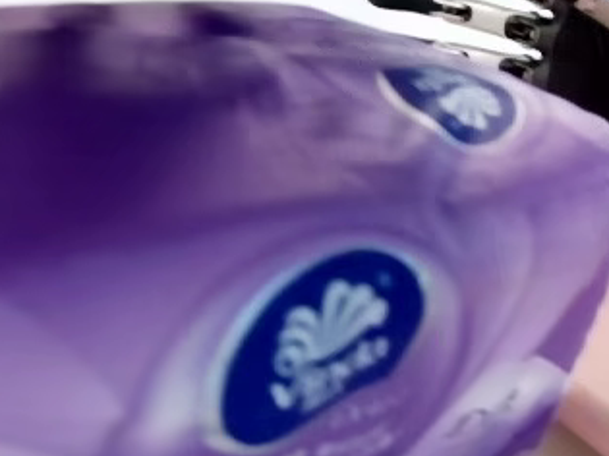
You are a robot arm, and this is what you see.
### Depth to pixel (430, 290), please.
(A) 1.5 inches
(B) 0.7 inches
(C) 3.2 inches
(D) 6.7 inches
(C) 3.2 inches

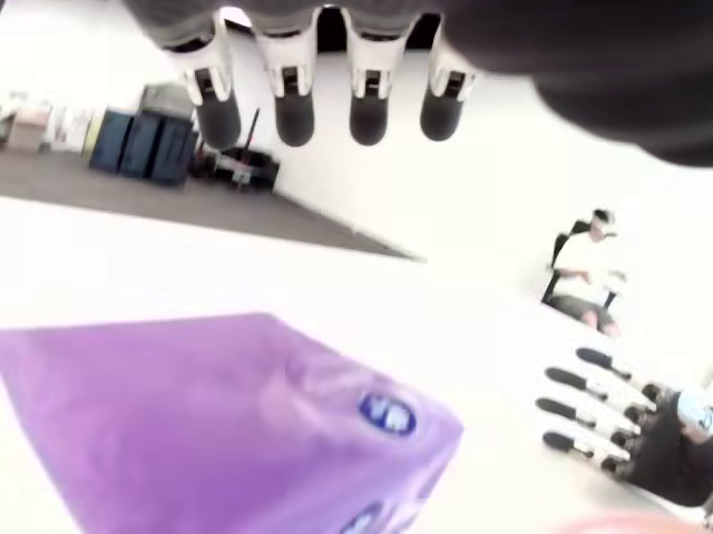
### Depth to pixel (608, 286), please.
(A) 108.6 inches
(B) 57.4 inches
(A) 108.6 inches

